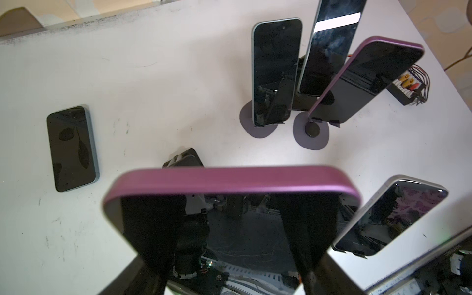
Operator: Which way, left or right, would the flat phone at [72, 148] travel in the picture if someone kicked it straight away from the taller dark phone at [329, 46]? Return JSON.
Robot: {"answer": "left"}
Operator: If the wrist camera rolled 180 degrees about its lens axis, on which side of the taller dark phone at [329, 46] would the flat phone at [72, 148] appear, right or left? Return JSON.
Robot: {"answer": "right"}
